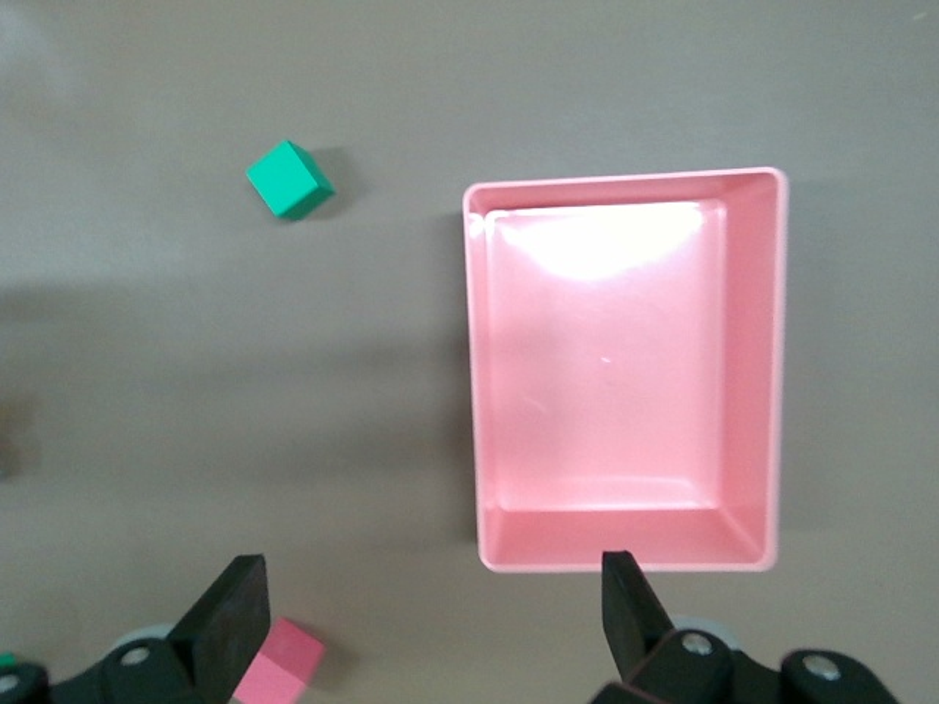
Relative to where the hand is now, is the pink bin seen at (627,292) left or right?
right
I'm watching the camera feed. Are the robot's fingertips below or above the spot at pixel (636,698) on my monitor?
above
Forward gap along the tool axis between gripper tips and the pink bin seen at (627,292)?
roughly 38.1 centimetres
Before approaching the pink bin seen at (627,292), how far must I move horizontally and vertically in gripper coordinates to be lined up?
right: 16.0 centimetres, then up: 7.4 centimetres
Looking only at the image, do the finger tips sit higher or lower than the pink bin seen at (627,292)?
lower
